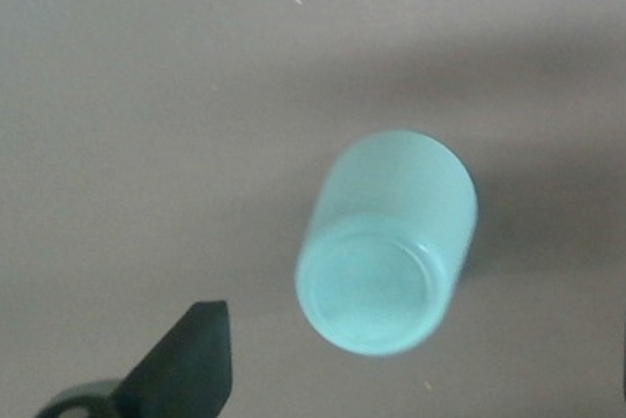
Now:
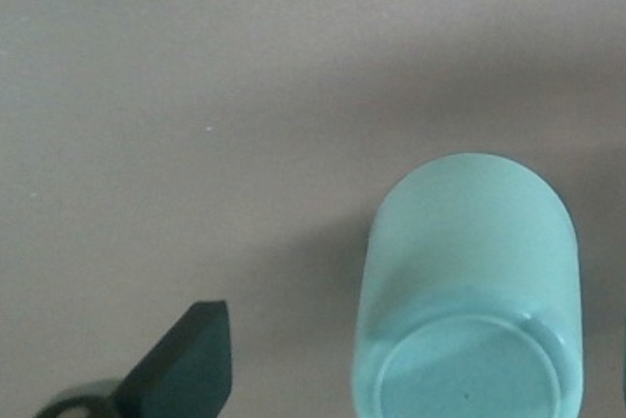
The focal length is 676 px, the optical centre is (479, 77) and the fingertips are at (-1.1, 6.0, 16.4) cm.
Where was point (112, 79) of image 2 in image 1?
[145, 44]
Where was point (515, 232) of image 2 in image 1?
[423, 190]
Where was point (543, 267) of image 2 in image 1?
[438, 216]
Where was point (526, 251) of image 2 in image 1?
[427, 204]
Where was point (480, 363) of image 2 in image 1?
[383, 269]
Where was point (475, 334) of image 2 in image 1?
[382, 250]
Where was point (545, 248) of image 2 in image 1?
[444, 203]
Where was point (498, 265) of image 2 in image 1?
[406, 210]
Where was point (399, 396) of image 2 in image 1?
[325, 284]
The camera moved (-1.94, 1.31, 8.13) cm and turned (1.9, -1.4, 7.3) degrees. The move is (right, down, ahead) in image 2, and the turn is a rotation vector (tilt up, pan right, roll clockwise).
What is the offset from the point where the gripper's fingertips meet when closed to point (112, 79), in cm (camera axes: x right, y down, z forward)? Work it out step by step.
In image 1: (145, 44)
Lens distortion: small
Corrected for the turn = (145, 44) rotated by (-1.9, 1.4, -7.3) degrees = (165, 108)
Disparity in x = 165 − 112 = 53 px
Pixels from centre = 165 − 479 = -314 px
Depth = (focal length × move right − pixels from centre × move ahead) ÷ disparity = (676 × (-1.94) − (-314) × 8.13) ÷ 53 = (-1311.44 − (-2552.82)) ÷ 53 = 1241.38 ÷ 53 = 23.4 cm
Right of the camera = (x − centre x) × depth ÷ focal length = (112 − 479) × 23.4 ÷ 676 = -12.7 cm
Down from the camera = (y − centre y) × depth ÷ focal length = (79 − 77) × 23.4 ÷ 676 = 0.1 cm
Offset = (right, down, depth) − fingertips = (-12.7, 0.1, 23.4) − (-1.1, 6.0, 16.4) = (-11.6, -5.9, 7.0) cm
Between the fingers? no
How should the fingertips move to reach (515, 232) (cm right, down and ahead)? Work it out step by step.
In image 1: (423, 190)
Lens distortion: small
Corrected for the turn = (423, 190) rotated by (-1.9, 1.4, -7.3) degrees = (456, 218)
Disparity in x = 456 − 515 = -59 px
Pixels from centre = 456 − 479 = -23 px
Depth = (focal length × move right − pixels from centre × move ahead) ÷ disparity = (676 × (-1.94) − (-23) × 8.13) ÷ (-59) = (-1311.44 − (-186.99)) ÷ (-59) = -1124.45 ÷ (-59) = 19.1 cm
Right of the camera = (x − centre x) × depth ÷ focal length = (515 − 479) × 19.1 ÷ 676 = 1.0 cm
Down from the camera = (y − centre y) × depth ÷ focal length = (232 − 77) × 19.1 ÷ 676 = 4.4 cm
Offset = (right, down, depth) − fingertips = (1.0, 4.4, 19.1) − (-1.1, 6.0, 16.4) = (2.1, -1.6, 2.7) cm
Between the fingers? no
